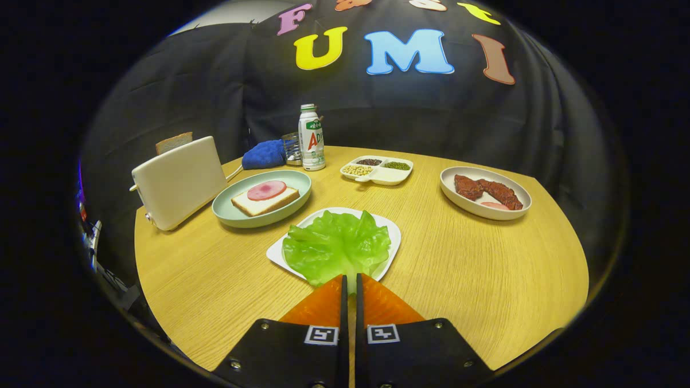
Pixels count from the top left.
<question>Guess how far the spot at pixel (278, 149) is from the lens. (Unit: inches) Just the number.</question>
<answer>23.0</answer>
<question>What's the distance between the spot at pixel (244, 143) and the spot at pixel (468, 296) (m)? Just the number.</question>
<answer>1.326</answer>
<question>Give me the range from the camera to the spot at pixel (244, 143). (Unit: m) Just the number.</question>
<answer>1.073</answer>
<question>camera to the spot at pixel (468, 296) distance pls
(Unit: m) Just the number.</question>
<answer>0.133</answer>
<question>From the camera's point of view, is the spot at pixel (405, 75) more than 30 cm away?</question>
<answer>Yes</answer>
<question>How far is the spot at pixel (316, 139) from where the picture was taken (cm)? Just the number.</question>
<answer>47.8</answer>
